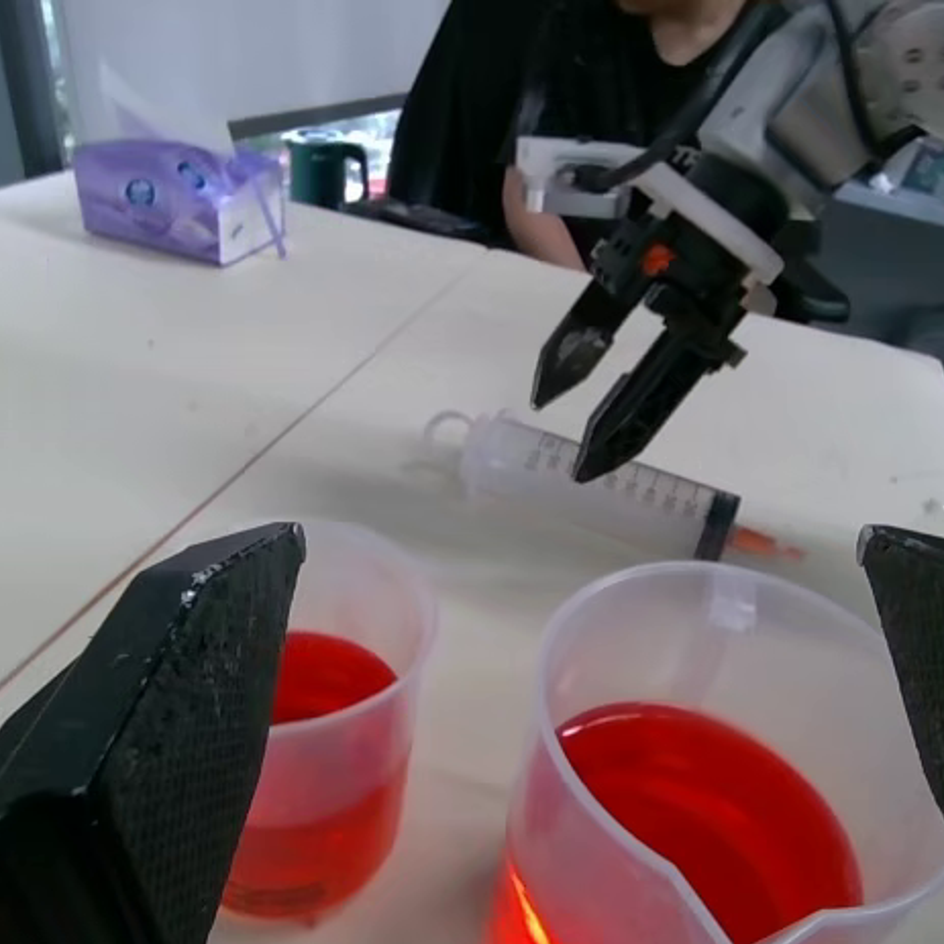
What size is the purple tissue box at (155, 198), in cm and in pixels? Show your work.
True span ≈ 15.6 cm
Edges: (78, 188), (284, 215)
Span in the image = √((284 - 78)² + (215 - 188)²) = 208 px
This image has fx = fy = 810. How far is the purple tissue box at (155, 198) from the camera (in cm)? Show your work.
Depth = focal length · true span / span in the image = 810 · 15.6 / 208 = 60.8 cm
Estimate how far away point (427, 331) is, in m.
0.576
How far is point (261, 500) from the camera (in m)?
0.385
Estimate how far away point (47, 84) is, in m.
0.784
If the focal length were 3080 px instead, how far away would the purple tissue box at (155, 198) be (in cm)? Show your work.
Depth = focal length · true span / span in the image = 3080 · 15.6 / 208 = 231.0 cm
